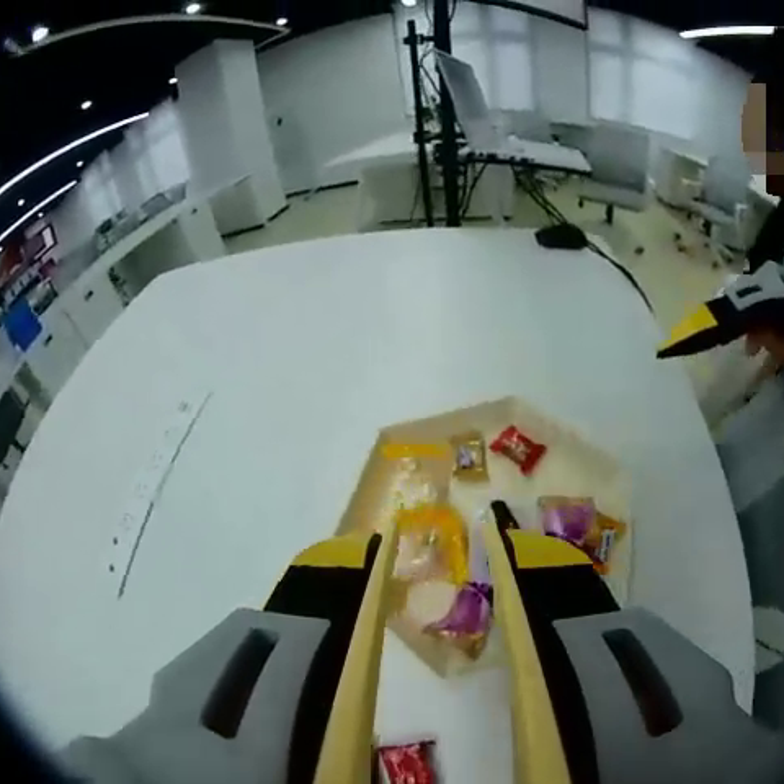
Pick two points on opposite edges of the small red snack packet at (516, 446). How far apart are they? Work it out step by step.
Actual size ≈ 3.9 cm
Edges: (499, 433), (537, 462)
Size in the image = √((537 - 499)² + (462 - 433)²) = 48 px
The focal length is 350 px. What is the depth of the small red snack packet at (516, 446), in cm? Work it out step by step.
Distance = focal length × actual size / size in the image = 350 × 3.9 / 48 = 28.4 cm
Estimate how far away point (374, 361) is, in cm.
38.1
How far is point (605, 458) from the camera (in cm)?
23.7
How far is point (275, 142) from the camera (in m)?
3.349
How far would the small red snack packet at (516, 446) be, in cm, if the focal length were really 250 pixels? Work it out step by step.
Distance = focal length × actual size / size in the image = 250 × 3.9 / 48 = 20.3 cm
